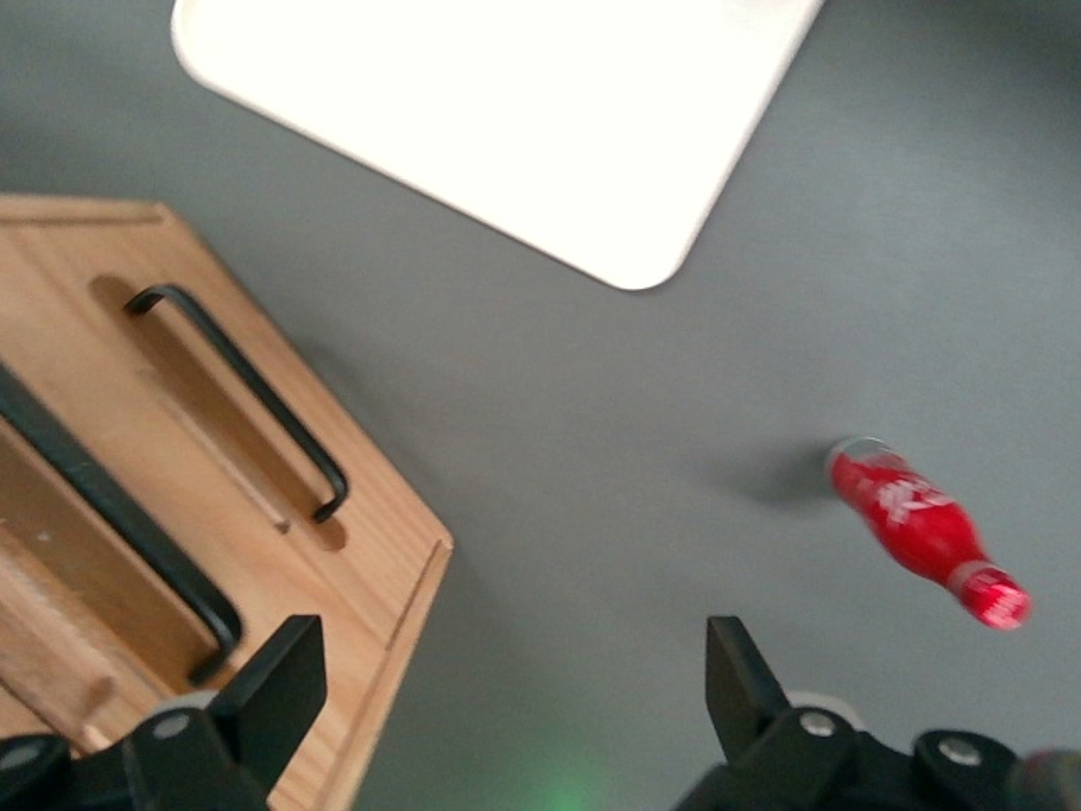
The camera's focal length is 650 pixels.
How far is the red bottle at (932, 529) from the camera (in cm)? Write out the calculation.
Physical span: about 5.1 cm
Edges: (904, 564), (955, 501)
Apparent span = sqrt((955 - 904)^2 + (564 - 501)^2) = 81 px
Distance from the camera = focal length * physical span / apparent span = 650 * 5.1 / 81 = 40.9 cm
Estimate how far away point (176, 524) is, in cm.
30.8
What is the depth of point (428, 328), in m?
0.503
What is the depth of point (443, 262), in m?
0.487
